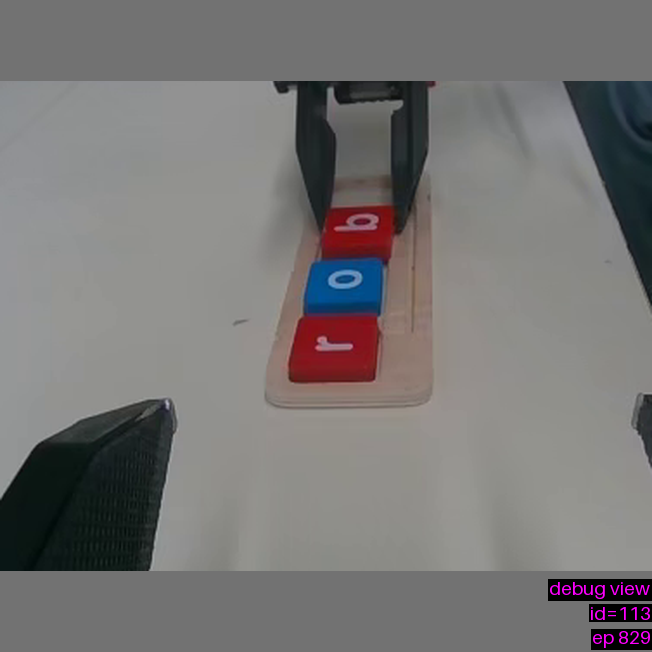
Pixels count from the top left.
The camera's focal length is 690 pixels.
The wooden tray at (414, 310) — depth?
Approximately 10.5 in

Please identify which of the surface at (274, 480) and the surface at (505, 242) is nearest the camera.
The surface at (274, 480)

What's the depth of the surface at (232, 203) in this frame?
Approximately 14.1 in

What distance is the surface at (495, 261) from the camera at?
Approximately 11.4 in

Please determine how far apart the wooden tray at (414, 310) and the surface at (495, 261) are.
Approximately 1.9 in

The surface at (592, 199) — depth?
Approximately 12.7 in

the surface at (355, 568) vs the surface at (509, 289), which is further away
The surface at (509, 289)

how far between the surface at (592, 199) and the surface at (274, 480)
Approximately 8.4 in

